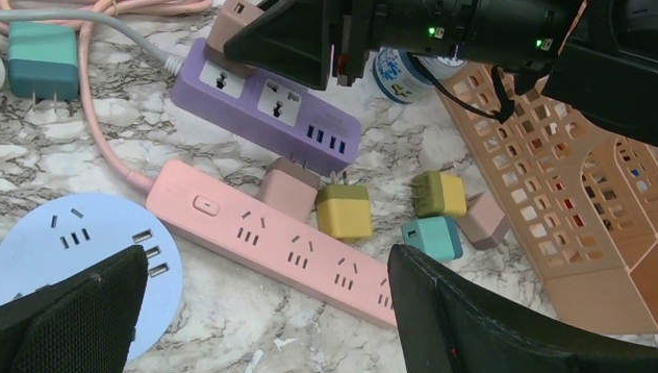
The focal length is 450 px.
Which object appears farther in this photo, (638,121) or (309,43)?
(309,43)

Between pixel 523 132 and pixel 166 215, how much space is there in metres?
0.36

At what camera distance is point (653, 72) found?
0.23 meters

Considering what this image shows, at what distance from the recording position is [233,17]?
0.32 metres

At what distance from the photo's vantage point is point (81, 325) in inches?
3.74

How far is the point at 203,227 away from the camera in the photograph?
11.75 inches

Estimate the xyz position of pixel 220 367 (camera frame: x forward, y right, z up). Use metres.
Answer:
(0.306, -0.076, -0.126)

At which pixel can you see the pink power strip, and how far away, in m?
(281, 245), 0.327 m

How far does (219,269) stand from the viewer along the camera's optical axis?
328 mm

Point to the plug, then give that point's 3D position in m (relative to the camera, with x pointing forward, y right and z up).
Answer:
[235,19], at (0.315, -0.066, 0.117)

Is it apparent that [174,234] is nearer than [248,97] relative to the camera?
Yes

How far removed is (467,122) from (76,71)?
0.39 metres

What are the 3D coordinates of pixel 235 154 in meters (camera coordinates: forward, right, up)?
(0.365, -0.077, 0.026)

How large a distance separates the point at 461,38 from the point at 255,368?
0.848 ft

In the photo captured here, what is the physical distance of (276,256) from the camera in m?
0.32

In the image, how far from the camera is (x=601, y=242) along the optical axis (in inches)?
17.74

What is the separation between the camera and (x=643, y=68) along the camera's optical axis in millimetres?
236

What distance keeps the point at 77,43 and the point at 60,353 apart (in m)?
0.29

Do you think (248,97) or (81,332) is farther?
(248,97)
